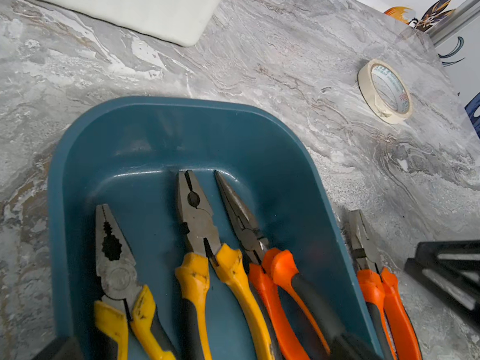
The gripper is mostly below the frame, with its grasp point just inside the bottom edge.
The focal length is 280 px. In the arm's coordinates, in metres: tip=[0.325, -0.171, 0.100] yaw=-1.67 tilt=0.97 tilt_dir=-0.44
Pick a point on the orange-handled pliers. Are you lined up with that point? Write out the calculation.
Orange-handled pliers: pixel (273, 267)
Spot straight below the gripper: (150, 343)
Offset right in the image: about 0.075 m
Offset up in the image: about 0.042 m
Image right, in the arm's axes = (cos(yaw), sin(yaw)) = (cos(-1.67), sin(-1.67)) = (-0.099, -0.995)
Image up, in the arm's axes = (-sin(yaw), cos(yaw)) = (0.995, -0.099)
Move = offset right * image right + offset up * image up = 0.075 * (-0.099, -0.995) + 0.042 * (0.995, -0.099) = (0.034, -0.079) m
New position = tip + move = (0.325, -0.171) + (0.034, -0.079) = (0.359, -0.250) m
Distance to move = sqrt(0.034^2 + (-0.079)^2) = 0.086 m
Lined up (within 0.02 m)? 0.086 >= 0.02, so no
